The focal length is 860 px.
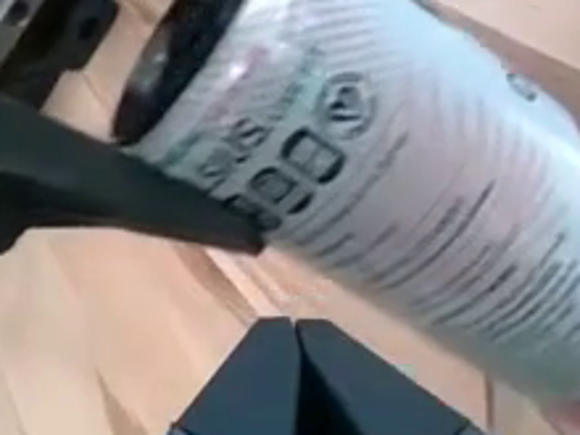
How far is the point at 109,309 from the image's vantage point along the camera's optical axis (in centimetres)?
52.4

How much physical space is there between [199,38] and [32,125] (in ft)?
0.126

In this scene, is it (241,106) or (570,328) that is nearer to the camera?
(241,106)

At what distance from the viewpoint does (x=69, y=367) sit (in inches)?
21.00

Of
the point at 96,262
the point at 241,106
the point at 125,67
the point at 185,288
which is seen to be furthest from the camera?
the point at 125,67

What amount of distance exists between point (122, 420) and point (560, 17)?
0.310 m

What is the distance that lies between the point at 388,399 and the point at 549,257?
0.089 m

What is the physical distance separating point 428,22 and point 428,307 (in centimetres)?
5.2

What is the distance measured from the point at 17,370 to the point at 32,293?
0.177ft

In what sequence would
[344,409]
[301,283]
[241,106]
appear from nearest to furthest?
[344,409] < [241,106] < [301,283]

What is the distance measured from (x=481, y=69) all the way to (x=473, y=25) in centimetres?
25.5

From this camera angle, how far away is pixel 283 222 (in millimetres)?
151

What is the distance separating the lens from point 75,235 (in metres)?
0.576

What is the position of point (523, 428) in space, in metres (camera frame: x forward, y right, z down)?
(0.327, 0.086, 0.078)

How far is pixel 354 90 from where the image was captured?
0.141 meters

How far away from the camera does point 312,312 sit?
412 millimetres

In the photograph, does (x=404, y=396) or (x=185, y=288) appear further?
(x=185, y=288)

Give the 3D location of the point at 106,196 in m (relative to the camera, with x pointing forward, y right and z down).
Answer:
(0.154, -0.033, -0.004)

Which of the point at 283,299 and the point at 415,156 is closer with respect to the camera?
the point at 415,156

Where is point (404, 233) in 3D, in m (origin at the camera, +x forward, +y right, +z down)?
(0.153, 0.020, 0.003)

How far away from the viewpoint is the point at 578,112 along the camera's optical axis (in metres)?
0.351

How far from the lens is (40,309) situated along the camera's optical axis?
22.70 inches

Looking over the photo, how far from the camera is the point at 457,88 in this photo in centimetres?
15.1
